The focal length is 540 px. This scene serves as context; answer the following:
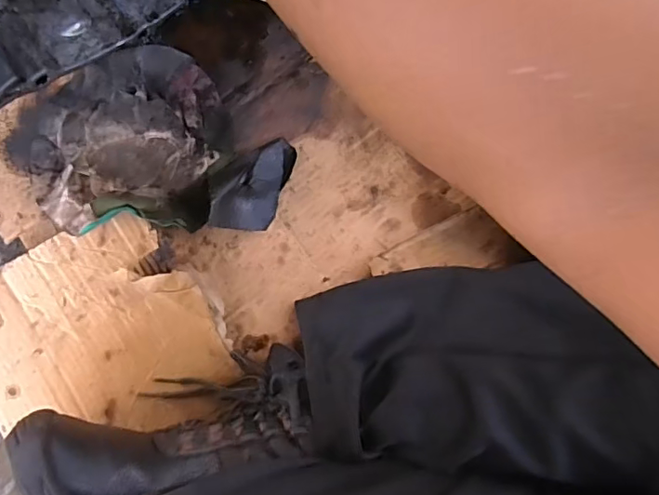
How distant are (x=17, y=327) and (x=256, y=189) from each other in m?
0.225

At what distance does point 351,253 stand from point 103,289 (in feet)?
0.681

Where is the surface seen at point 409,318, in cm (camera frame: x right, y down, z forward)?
(5.8, 5.2, 43.6)

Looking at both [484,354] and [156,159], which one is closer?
[484,354]

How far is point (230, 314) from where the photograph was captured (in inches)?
17.95

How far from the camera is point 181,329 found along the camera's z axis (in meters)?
0.442

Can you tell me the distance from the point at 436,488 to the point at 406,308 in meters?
0.126

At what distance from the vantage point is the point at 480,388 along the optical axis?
0.373 m

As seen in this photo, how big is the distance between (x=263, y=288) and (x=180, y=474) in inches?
6.05

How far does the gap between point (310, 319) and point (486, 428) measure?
0.144 metres

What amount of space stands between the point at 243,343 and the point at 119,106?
22.5 centimetres

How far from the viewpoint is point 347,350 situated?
414mm

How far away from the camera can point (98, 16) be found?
1.298 feet

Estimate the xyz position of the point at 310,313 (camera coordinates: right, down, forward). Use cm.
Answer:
(-1.8, 5.1, 44.3)

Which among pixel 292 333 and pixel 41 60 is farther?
pixel 292 333

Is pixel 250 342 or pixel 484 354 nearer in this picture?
pixel 484 354

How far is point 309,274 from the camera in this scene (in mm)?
463

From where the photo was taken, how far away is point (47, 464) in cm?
34.6

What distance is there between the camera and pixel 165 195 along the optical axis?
0.422 m

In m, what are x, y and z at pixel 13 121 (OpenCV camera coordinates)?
(-0.268, -0.106, 0.412)

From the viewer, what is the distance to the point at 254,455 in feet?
1.284
